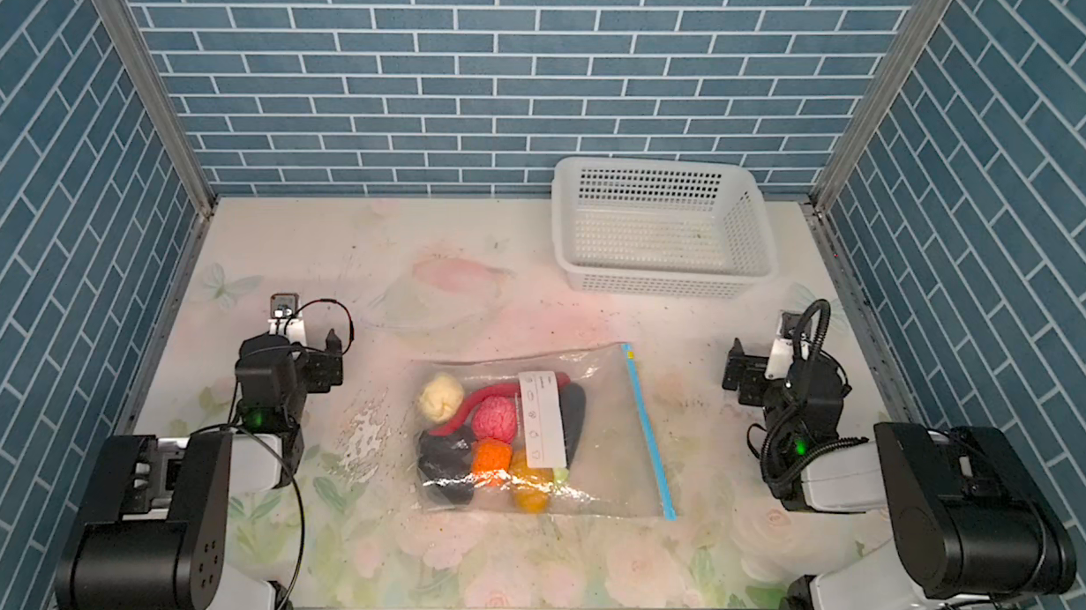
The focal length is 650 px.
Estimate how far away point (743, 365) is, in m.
0.88
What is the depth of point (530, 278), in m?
1.10
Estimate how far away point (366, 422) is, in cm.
94.6
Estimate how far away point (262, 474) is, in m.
0.65
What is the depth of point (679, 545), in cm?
84.3
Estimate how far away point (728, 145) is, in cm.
118.3
